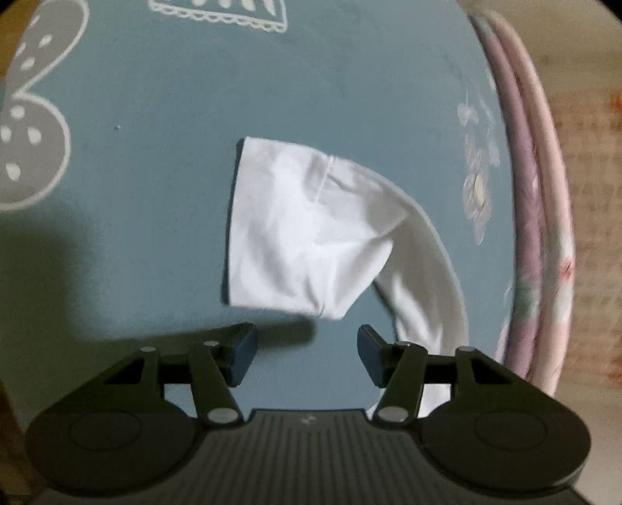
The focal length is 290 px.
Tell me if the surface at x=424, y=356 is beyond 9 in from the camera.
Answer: nope
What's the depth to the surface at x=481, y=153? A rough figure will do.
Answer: about 17 in
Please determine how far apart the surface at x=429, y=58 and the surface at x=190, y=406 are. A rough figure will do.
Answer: about 16 in
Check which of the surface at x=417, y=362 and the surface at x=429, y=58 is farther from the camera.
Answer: the surface at x=429, y=58
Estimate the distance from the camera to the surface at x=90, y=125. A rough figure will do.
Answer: about 3 in
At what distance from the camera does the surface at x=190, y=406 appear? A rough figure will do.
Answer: about 4 in
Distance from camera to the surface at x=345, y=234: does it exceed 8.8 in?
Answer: nope
